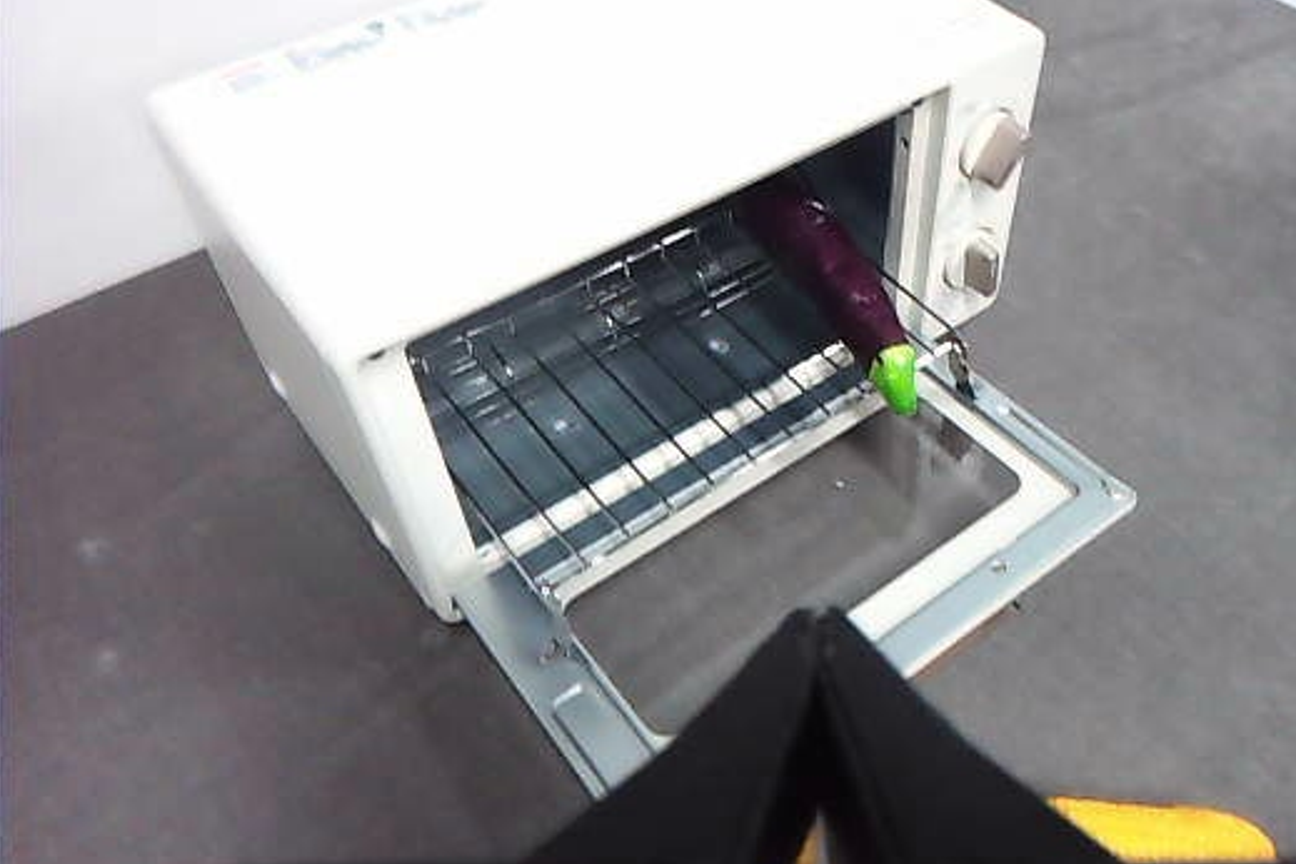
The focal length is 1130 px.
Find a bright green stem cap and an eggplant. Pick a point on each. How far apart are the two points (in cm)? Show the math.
Bright green stem cap: pixel (892, 373), depth ≈ 53.9 cm
Eggplant: pixel (787, 218), depth ≈ 58.3 cm
Difference across the image ≈ 9.6 cm
Depth difference = 58.3 - 53.9 = 4.4 cm
Distance = sqrt(difference across the image^2 + depth difference^2) = sqrt(9.6^2 + 4.4^2) = 10.6 cm
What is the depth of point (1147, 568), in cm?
58.6
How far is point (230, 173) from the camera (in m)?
0.46
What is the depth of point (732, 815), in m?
0.09
